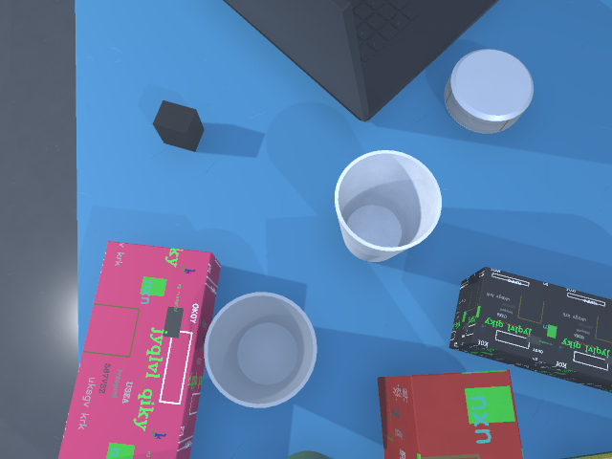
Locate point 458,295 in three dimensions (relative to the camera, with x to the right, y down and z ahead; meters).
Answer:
(0.148, 0.064, 0.494)

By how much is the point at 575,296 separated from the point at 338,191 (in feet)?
0.705

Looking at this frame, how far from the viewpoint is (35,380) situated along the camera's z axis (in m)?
1.260

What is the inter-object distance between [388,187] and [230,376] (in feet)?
0.729

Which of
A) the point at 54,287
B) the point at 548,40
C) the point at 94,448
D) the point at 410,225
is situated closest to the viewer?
the point at 94,448

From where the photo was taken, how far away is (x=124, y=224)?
0.515 meters

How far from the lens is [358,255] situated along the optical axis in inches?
19.34

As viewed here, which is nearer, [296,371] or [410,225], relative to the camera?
[296,371]

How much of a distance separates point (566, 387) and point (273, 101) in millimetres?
406

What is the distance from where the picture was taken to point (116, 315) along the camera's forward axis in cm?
43.6

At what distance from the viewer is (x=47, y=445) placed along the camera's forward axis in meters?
1.217

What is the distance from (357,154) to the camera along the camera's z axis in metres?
0.537

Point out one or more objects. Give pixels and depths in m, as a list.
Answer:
- can (488, 91): 0.519 m
- block (179, 125): 0.499 m

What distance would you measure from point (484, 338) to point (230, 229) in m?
0.257

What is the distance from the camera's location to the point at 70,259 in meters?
1.346

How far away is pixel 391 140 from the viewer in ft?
1.777

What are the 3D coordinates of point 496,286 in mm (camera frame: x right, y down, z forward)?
(160, 48, 426)

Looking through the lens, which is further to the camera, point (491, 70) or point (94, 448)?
point (491, 70)
